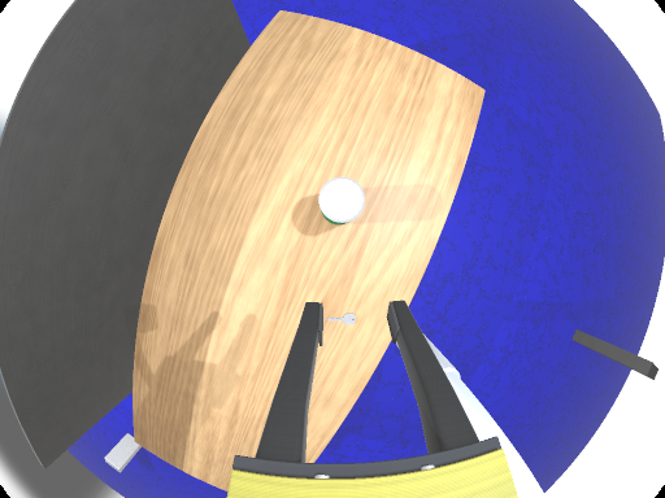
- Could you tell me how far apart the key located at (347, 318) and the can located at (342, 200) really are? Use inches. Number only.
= 9.6
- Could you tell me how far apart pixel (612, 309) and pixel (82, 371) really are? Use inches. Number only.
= 136.8
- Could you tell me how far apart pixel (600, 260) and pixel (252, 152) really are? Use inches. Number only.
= 97.9
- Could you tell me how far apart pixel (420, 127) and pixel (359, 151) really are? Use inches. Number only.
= 5.7
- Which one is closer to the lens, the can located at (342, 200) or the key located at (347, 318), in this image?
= can
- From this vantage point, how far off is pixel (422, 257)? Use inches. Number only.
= 18.9
